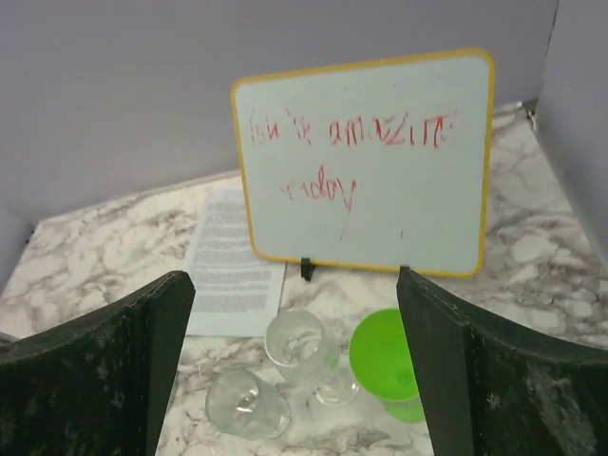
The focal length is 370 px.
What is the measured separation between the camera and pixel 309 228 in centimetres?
56.5

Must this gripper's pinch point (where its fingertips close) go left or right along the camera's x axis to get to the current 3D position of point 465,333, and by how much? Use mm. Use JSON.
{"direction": "right", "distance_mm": 42}

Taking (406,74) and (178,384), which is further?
(178,384)

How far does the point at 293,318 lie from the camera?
14.84 inches

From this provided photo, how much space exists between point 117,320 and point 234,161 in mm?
723

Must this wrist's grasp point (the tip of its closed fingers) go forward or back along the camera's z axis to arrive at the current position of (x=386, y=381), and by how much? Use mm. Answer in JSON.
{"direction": "forward", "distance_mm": 188}

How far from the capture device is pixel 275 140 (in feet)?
1.773

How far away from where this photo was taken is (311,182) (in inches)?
21.25

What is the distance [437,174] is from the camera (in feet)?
1.530

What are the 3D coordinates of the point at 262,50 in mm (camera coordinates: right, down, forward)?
(-71, -286, 589)

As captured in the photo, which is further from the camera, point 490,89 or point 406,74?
point 406,74

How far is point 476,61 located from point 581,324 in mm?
337

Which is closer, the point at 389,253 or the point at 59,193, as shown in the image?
the point at 389,253

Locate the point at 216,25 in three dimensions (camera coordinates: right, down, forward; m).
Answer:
(-0.137, -0.309, 0.555)

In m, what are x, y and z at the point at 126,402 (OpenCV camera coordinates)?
(-0.047, 0.045, 0.096)

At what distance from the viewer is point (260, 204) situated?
1.923 feet

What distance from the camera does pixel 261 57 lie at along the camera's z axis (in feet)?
1.968

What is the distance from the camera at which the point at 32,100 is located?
656mm

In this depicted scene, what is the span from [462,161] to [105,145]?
670 millimetres

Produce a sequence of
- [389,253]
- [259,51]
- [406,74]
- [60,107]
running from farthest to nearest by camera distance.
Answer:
[60,107] > [259,51] > [389,253] > [406,74]

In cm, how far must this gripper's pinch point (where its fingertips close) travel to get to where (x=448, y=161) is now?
37.0

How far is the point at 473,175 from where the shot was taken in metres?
0.449

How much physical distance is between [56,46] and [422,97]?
56.2 cm

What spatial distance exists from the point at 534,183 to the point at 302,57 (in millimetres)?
416

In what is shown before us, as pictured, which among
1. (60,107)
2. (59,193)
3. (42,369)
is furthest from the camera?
(59,193)

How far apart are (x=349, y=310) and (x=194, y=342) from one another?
0.255 m

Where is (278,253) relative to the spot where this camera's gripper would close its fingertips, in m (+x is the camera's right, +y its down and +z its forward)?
(-0.040, 0.017, 0.453)
